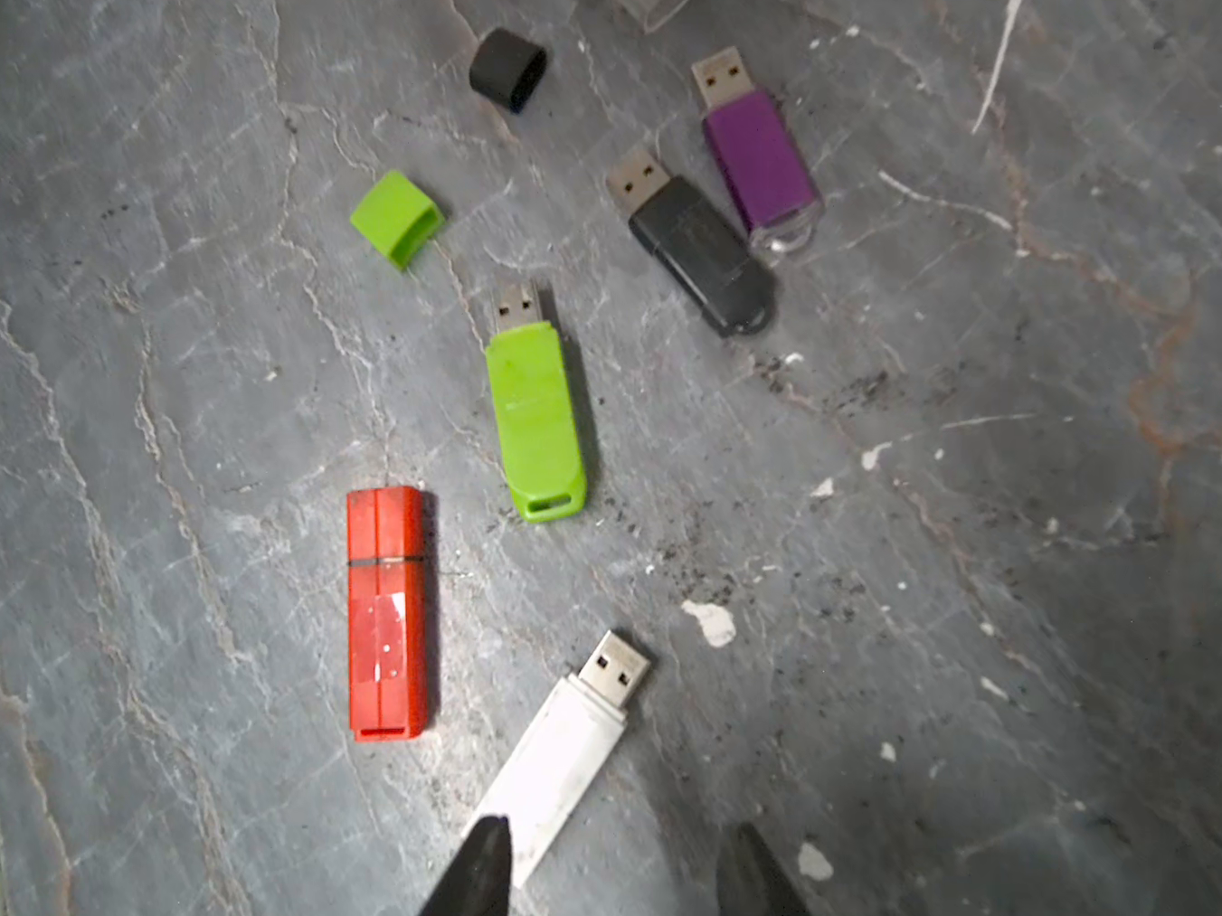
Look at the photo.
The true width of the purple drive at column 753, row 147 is 1.8 cm.
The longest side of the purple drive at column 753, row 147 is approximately 5.2 cm.
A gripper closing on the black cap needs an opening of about 1.7 cm.
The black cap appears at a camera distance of 16.1 cm.
